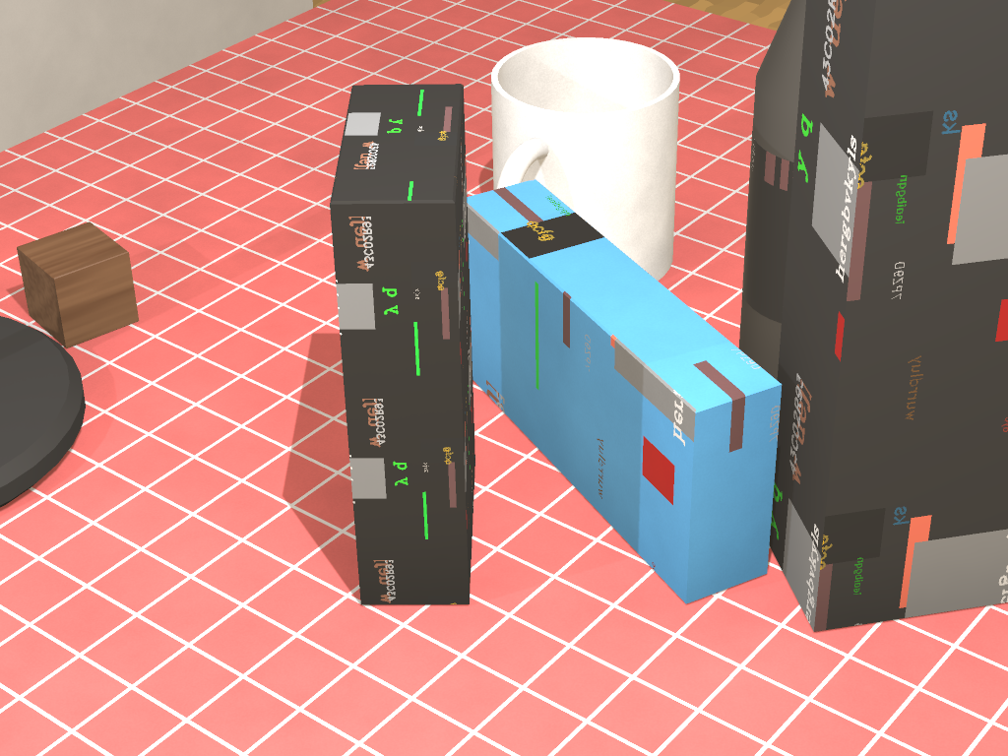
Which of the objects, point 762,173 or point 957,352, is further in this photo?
point 762,173

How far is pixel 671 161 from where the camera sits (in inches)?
33.94

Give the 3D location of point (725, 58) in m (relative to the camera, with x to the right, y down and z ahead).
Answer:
(0.131, -0.189, 1.100)

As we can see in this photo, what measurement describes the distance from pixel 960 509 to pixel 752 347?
0.531 feet

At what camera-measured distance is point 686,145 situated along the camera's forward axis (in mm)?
1006

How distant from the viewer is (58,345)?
0.82m

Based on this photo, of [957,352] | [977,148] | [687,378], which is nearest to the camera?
[977,148]

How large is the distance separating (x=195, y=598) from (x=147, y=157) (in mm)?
375

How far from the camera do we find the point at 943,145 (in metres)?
0.57

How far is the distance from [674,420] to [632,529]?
0.07 meters

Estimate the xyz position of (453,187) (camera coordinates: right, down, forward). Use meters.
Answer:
(-0.016, -0.062, 0.606)

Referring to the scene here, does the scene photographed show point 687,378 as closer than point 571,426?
Yes

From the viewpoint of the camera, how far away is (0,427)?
76.3 cm

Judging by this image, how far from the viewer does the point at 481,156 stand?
1.00m

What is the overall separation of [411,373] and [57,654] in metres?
0.17

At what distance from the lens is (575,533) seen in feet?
2.39

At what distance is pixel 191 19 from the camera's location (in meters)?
1.30
